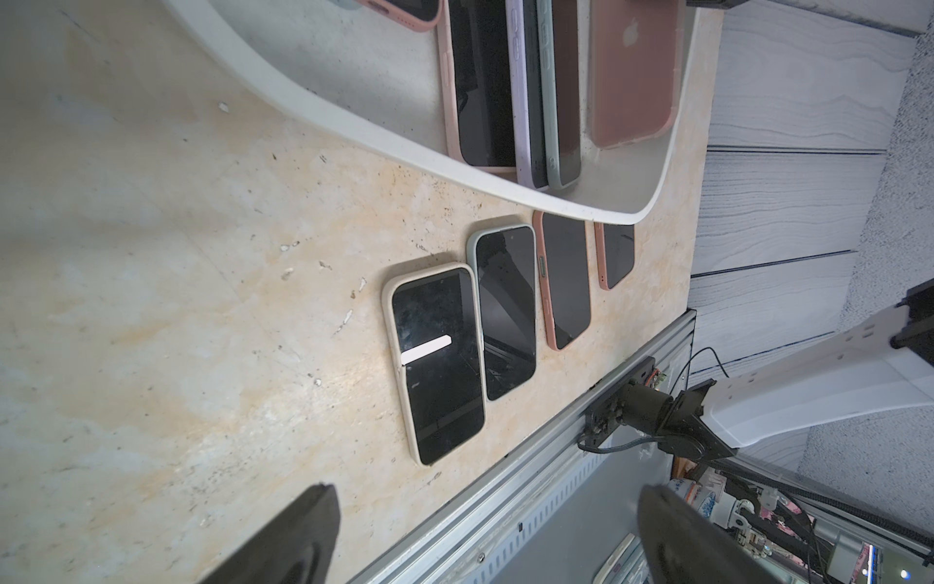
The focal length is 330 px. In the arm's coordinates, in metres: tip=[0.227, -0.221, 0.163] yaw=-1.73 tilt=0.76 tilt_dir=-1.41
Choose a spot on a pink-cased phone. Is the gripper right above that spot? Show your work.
Pink-cased phone: at (429, 25)
Spot straight below the gripper: (316, 350)
Gap right in the image ≈ 0.078 m
Gap up in the image ≈ 0.178 m
Image right, in the arm's axes = (cos(yaw), sin(yaw)) = (cos(-1.73), sin(-1.73)) = (-0.159, -0.987)
Image up, in the arm's axes = (-sin(yaw), cos(yaw)) = (0.987, -0.159)
Move = gap right × image right + gap up × image up = 0.078 × (-0.159, -0.987) + 0.178 × (0.987, -0.159) = (0.163, -0.105) m
Target = tip + move = (0.227, -0.221) + (0.163, -0.105) = (0.390, -0.326) m
Length of the move = √(0.163² + (-0.105)²) = 0.194 m
Lined up (within 0.02 m)? 0.194 ≥ 0.02, so no
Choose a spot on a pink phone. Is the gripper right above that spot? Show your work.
Pink phone: at (637, 29)
Spot straight below the gripper: (316, 350)
Gap right in the image ≈ 0.237 m
Gap up in the image ≈ 0.206 m
Image right, in the arm's axes = (cos(yaw), sin(yaw)) = (cos(-1.73), sin(-1.73)) = (-0.159, -0.987)
Image up, in the arm's axes = (-sin(yaw), cos(yaw)) = (0.987, -0.159)
Move = gap right × image right + gap up × image up = 0.237 × (-0.159, -0.987) + 0.206 × (0.987, -0.159) = (0.166, -0.267) m
Target = tip + move = (0.227, -0.221) + (0.166, -0.267) = (0.393, -0.488) m
Length of the move = √(0.166² + (-0.267)²) = 0.314 m
Lined up (within 0.02 m)? 0.314 ≥ 0.02, so no
